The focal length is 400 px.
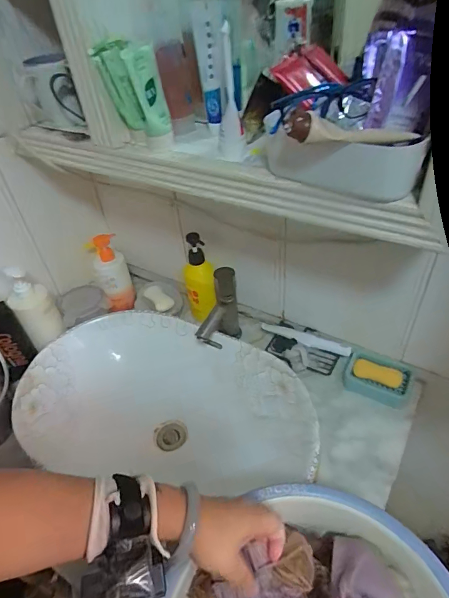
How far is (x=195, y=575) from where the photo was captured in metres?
0.474

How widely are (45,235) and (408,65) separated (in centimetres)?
66.0

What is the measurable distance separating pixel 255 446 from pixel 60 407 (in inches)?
16.13

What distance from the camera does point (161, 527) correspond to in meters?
0.375

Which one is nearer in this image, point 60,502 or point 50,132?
point 60,502

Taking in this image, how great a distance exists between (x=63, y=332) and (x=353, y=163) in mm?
704

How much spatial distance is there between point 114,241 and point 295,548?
735 millimetres

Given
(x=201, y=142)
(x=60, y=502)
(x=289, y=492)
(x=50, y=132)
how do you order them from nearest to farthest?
(x=60, y=502) → (x=289, y=492) → (x=201, y=142) → (x=50, y=132)

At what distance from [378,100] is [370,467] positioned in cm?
55.4

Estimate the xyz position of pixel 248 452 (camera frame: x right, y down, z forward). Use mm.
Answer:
(47, 297, 778)

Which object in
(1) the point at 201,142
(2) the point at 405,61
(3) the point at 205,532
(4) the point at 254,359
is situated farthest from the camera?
(4) the point at 254,359

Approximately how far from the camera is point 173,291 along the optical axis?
96.5cm

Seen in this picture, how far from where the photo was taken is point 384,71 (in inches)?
17.31

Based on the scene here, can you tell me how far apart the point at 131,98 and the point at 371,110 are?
32.6 cm

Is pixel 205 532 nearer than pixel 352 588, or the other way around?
pixel 205 532

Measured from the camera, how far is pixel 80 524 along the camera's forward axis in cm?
34.8

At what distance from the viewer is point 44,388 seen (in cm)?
83.2

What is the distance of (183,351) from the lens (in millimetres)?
882

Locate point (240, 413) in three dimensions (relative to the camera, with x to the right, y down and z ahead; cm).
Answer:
(3.2, 23.3, 81.6)

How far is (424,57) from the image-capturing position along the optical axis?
427 mm

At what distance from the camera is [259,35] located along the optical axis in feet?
4.186

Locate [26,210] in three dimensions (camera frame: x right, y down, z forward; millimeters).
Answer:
(-367, -165, 746)

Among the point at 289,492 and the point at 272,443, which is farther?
the point at 272,443
